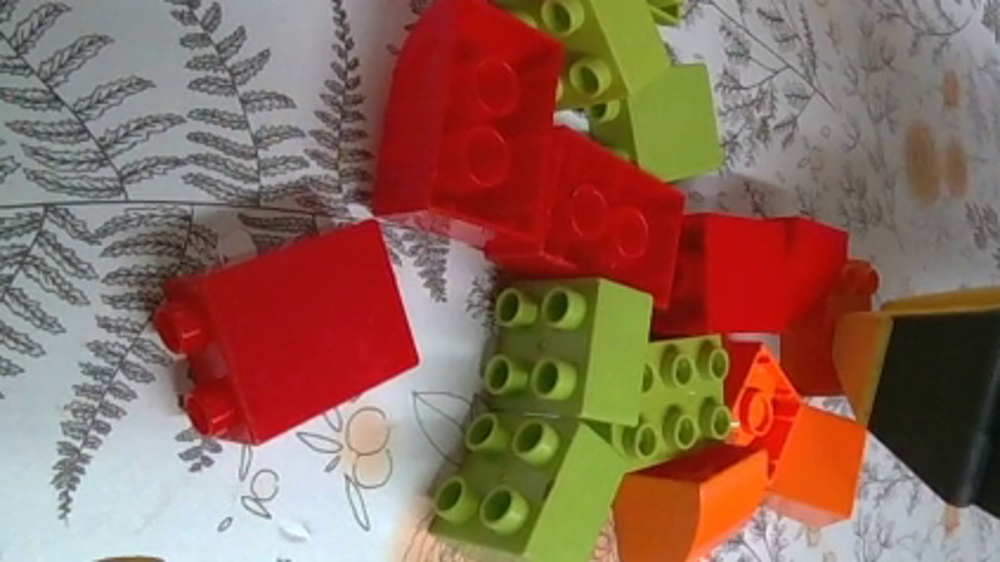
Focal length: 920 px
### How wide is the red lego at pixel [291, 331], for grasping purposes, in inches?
1.6 in

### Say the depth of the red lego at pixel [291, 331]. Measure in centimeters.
16.7 cm

